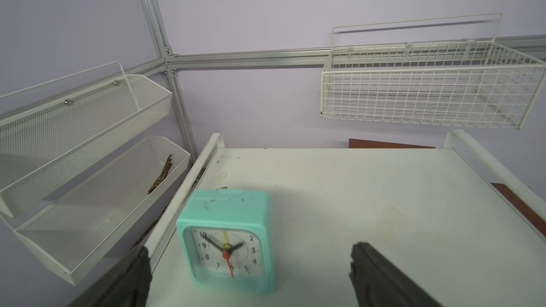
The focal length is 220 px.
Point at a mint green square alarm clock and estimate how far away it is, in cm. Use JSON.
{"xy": [223, 223], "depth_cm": 13.2}
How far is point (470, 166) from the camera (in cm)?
22.0
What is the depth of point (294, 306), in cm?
14.3
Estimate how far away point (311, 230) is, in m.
0.187
